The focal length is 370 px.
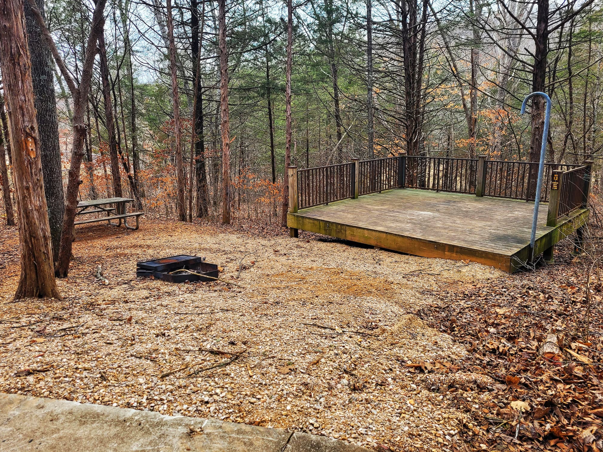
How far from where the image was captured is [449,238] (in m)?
6.25

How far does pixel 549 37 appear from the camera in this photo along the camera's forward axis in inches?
356

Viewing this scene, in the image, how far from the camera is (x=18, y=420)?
2.11m

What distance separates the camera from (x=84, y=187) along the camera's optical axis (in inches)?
618

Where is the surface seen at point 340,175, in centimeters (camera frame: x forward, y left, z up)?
(936, -98, 126)

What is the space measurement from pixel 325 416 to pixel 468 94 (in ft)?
57.6

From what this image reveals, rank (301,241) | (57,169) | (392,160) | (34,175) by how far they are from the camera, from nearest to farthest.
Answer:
(34,175), (57,169), (301,241), (392,160)

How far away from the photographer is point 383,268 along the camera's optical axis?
579cm

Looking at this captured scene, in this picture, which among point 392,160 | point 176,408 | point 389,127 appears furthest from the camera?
point 389,127

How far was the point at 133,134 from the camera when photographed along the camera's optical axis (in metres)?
14.2

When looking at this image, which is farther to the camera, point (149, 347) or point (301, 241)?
point (301, 241)

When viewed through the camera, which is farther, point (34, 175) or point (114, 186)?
point (114, 186)

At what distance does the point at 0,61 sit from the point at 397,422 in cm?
469

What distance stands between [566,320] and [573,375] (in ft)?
4.13

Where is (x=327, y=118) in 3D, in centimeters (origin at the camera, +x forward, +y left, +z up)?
(1910, -132, 550)

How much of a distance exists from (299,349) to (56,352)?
73.4 inches

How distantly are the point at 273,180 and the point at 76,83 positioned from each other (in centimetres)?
863

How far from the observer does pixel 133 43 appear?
13495 millimetres

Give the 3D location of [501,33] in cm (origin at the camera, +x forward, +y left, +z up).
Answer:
(843, -450, 434)

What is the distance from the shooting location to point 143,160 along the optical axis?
17.3 m

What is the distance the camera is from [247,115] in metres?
17.5

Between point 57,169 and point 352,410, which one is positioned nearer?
point 352,410

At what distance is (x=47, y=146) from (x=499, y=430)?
707 centimetres
